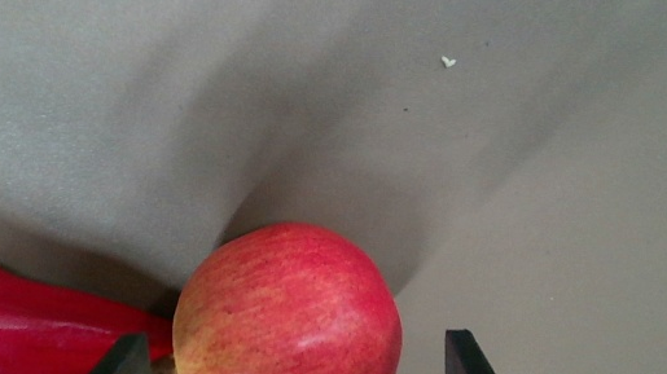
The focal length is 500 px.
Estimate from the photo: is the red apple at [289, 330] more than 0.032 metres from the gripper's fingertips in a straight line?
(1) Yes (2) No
2
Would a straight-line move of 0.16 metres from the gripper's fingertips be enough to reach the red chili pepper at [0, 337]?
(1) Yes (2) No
1
